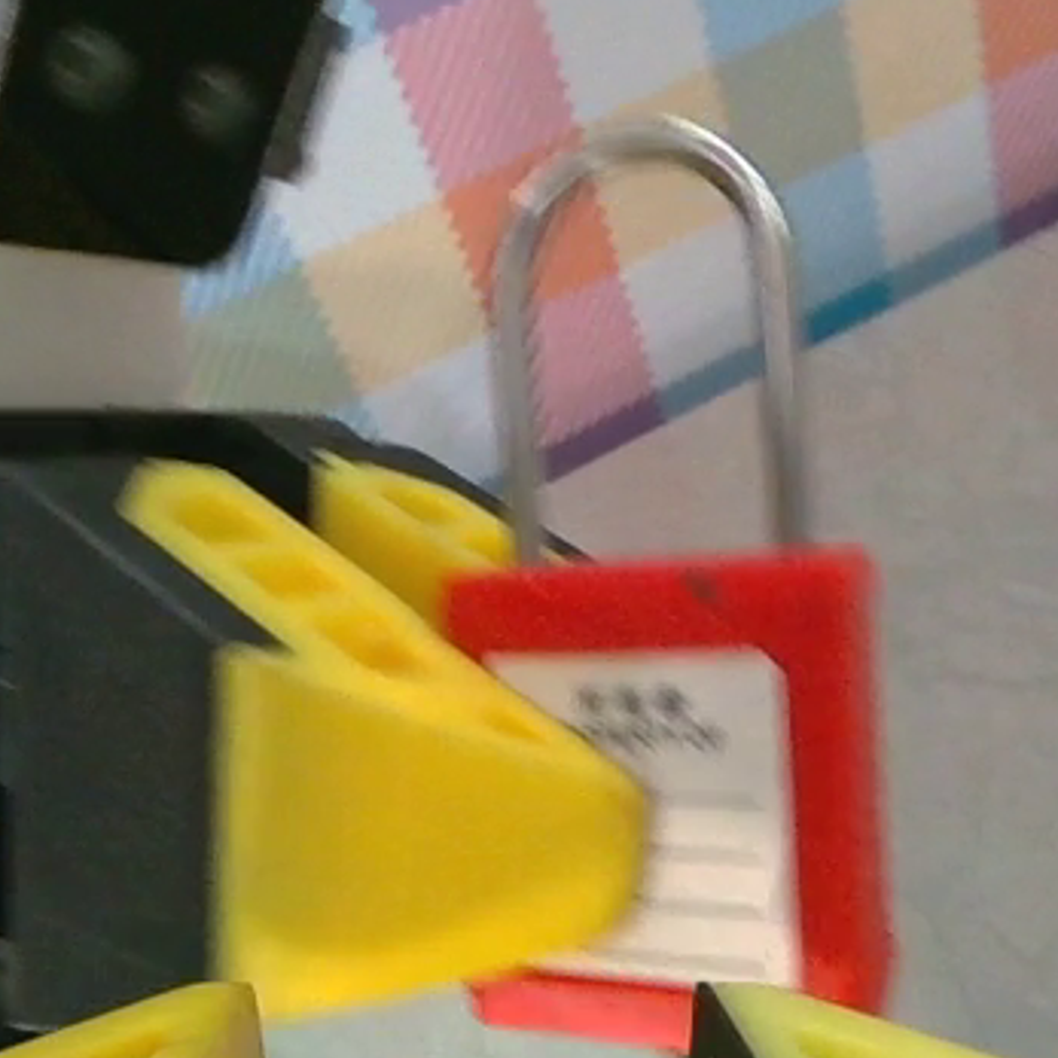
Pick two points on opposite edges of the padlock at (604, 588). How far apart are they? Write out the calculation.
Physical size ≈ 3.8 cm
Edge pixels: (448, 596), (874, 575)
Size in pixels = √((874 - 448)² + (596 - 575)²) = 427 px
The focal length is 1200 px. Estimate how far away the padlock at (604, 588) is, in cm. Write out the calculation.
Distance from the camera = focal length × physical size / size in pixels = 1200 × 3.8 / 427 = 10.7 cm
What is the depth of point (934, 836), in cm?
42.3
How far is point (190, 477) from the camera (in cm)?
12.8
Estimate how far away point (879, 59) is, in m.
0.712
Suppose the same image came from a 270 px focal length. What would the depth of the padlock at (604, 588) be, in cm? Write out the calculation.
Distance from the camera = focal length × physical size / size in pixels = 270 × 3.8 / 427 = 2.4 cm
